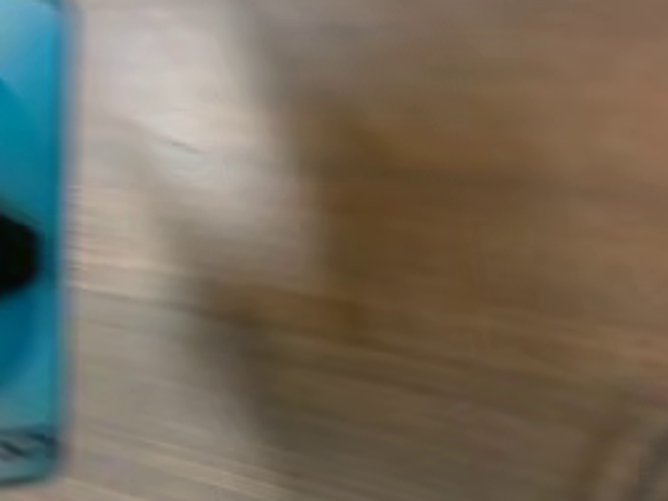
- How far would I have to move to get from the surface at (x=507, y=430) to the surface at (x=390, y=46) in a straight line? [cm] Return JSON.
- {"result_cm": 13.1}
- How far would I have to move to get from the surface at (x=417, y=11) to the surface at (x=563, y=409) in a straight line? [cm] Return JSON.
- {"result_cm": 13.6}
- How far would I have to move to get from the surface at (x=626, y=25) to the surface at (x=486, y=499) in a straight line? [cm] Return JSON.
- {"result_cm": 15.1}
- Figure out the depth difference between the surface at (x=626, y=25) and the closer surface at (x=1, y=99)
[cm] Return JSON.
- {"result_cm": 5.2}
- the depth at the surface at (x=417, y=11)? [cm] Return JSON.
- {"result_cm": 29.0}
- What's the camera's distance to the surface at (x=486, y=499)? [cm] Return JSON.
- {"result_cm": 27.2}
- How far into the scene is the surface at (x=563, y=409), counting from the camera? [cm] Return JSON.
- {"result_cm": 26.4}
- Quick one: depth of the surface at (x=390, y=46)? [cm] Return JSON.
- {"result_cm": 29.3}
